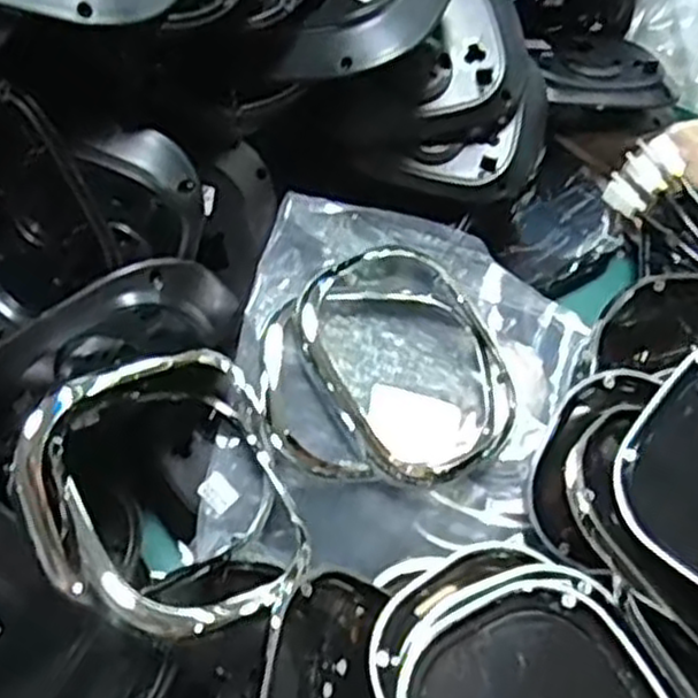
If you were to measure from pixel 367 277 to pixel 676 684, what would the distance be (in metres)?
0.281

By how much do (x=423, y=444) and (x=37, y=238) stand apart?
9.65 inches

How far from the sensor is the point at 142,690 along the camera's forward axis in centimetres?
42.2

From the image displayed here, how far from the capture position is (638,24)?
0.710 meters

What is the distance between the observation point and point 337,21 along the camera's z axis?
480mm

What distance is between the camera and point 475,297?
55.2cm

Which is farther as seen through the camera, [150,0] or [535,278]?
[535,278]

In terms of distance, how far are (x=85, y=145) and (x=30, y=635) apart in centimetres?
24.1

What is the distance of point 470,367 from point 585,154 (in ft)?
0.733

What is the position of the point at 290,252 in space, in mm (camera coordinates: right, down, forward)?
(-34, -57, 517)

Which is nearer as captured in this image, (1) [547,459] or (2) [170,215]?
(2) [170,215]

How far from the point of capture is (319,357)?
484 mm

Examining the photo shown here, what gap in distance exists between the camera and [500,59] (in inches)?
20.63

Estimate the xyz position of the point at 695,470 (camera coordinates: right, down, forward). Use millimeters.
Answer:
(201, 71, 492)

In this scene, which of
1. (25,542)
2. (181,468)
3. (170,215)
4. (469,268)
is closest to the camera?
(25,542)

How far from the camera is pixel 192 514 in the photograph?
0.503 m

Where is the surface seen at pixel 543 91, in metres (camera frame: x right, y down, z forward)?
(0.131, -0.173, 0.580)

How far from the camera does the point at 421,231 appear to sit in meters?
0.547

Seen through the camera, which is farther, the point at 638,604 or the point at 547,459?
the point at 547,459

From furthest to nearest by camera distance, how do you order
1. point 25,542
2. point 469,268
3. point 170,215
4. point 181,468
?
point 469,268, point 181,468, point 170,215, point 25,542

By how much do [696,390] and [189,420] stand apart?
0.950 feet

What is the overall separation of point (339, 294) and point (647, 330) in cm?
21.5

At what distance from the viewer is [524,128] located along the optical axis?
56.0 centimetres
